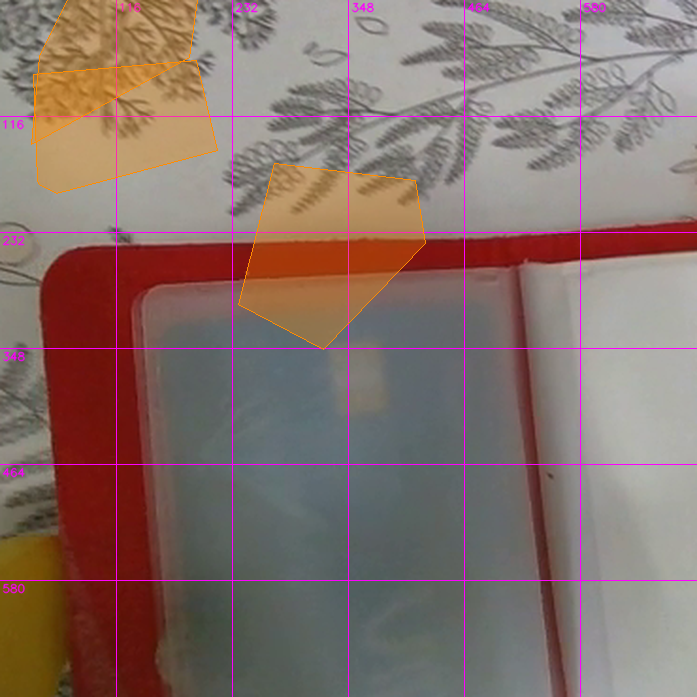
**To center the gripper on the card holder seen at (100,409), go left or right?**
left

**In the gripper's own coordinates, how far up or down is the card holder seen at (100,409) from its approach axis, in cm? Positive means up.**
+0.8

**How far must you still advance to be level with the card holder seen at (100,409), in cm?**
2.3

